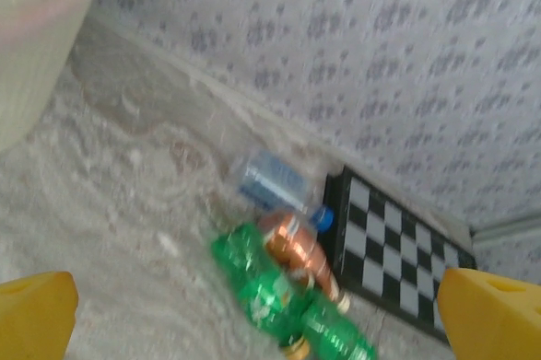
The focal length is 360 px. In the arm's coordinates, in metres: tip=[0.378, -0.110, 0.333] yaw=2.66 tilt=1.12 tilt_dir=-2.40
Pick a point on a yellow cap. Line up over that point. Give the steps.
Yellow cap: pixel (296, 352)
Going straight down, the gripper lands at: (50, 352)
Offset right in the picture ≈ 0.239 m
Offset up in the picture ≈ 0.007 m
Picture right, in the arm's axes = (cos(yaw), sin(yaw)) = (cos(2.66), sin(2.66)) = (-0.886, 0.463)
Picture up, in the arm's axes = (-sin(yaw), cos(yaw)) = (-0.463, -0.886)
Move = offset right * picture right + offset up * picture up = 0.239 * (-0.886, 0.463) + 0.007 * (-0.463, -0.886) = (-0.215, 0.104) m
Target = tip + move = (0.378, -0.110) + (-0.215, 0.104) = (0.163, -0.006) m
Length of the move = sqrt((-0.215)^2 + 0.104^2) = 0.239 m
Lined up before the move (within 0.02 m)? 0.239 >= 0.02, so no
